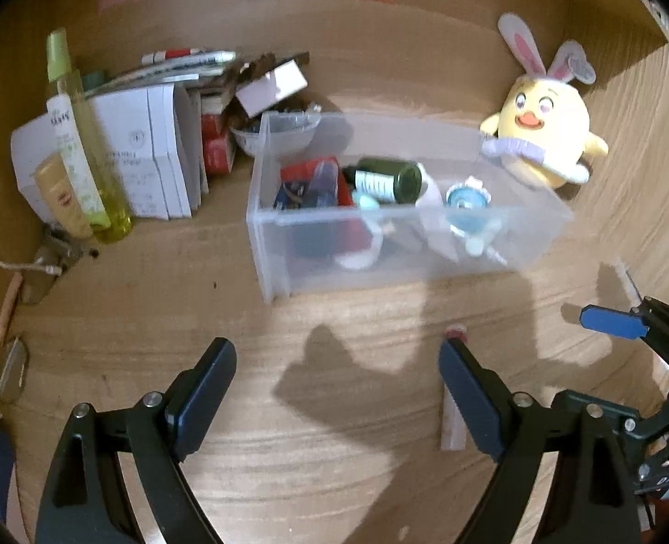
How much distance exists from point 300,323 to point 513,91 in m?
0.436

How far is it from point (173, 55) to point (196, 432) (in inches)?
14.71

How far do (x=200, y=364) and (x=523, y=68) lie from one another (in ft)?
1.814

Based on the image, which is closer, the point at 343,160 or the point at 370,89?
the point at 343,160

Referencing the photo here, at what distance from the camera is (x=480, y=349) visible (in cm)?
18.0

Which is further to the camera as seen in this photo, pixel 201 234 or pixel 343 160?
pixel 343 160

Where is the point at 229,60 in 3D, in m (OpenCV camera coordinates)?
(-0.095, -0.188, 0.188)

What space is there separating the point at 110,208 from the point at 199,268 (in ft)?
0.393

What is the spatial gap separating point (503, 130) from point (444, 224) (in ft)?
1.021

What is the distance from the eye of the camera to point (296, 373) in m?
0.164

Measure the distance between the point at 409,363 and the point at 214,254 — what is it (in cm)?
17.3

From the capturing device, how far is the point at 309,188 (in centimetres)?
19.8

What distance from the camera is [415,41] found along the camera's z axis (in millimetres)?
276

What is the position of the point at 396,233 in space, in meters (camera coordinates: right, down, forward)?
(0.037, -0.023, 0.164)

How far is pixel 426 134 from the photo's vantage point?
10.71 inches

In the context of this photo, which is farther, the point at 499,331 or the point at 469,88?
the point at 469,88

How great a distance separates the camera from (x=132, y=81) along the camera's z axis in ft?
0.543

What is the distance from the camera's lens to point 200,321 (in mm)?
180

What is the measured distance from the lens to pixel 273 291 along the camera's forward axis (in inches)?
7.45

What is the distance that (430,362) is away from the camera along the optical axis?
0.173 metres

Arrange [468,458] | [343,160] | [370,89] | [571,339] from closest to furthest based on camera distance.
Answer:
[468,458], [571,339], [343,160], [370,89]

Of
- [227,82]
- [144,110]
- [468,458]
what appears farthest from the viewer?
[227,82]

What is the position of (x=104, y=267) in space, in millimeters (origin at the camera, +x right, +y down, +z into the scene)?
(-215, -2, 200)
